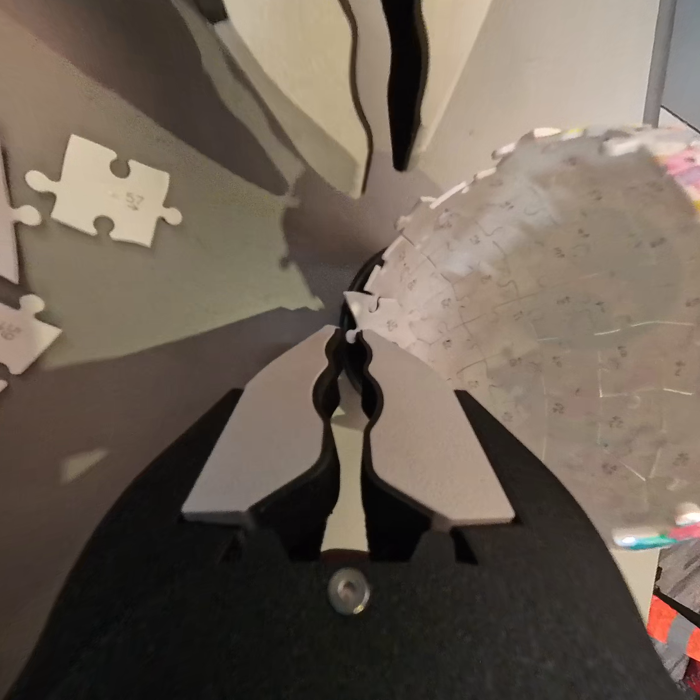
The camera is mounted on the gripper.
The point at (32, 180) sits 0.101 metres from the camera.
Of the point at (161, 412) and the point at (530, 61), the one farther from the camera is the point at (530, 61).
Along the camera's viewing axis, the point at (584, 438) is 0.077 metres out.
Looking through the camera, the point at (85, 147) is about 0.107 metres away.
